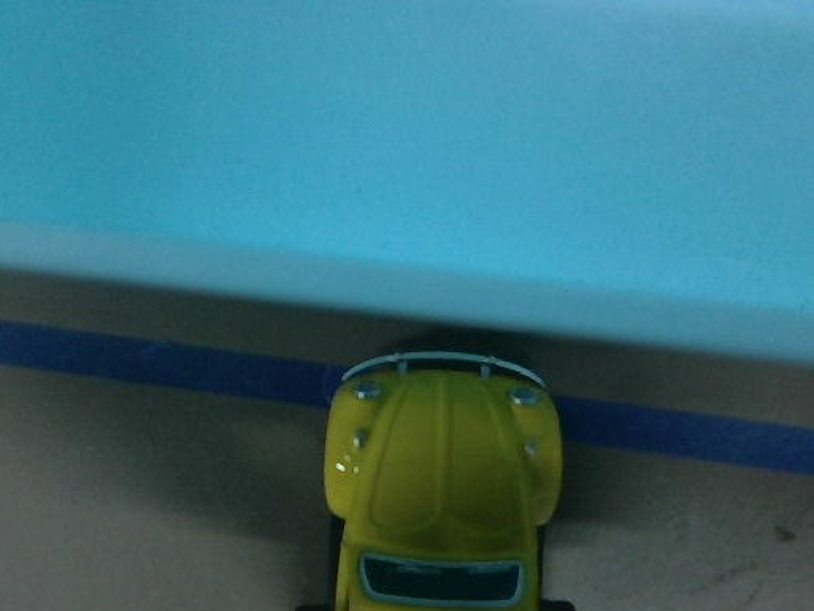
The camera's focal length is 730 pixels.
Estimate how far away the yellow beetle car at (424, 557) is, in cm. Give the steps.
True size: about 3.6 cm
Opposite edges: (340, 557), (537, 557)
Size in the image = 537 - 340 = 197 px
Depth = focal length * true size / size in the image = 730 * 3.6 / 197 = 13.3 cm
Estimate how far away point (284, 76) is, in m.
0.160
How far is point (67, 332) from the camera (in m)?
0.168
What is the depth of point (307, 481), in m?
0.168
